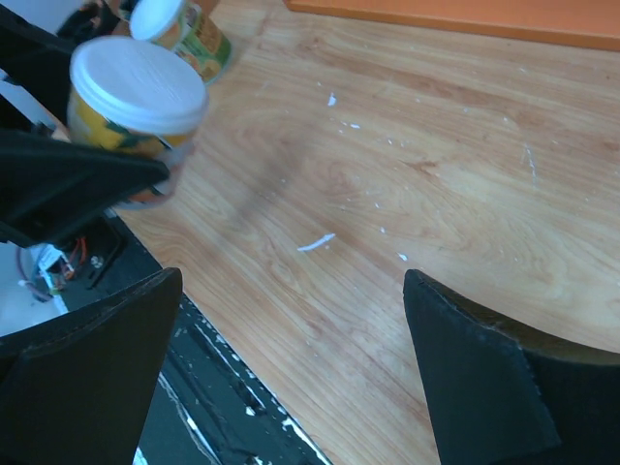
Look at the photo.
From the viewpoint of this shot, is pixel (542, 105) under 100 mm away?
No
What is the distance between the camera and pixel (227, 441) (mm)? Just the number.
282
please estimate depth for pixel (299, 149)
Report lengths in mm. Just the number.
344
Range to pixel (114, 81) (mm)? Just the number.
179
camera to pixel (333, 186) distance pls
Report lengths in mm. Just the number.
312
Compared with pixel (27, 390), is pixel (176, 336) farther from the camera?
Yes
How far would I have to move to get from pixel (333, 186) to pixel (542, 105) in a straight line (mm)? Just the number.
157
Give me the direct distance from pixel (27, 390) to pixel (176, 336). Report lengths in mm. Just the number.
287
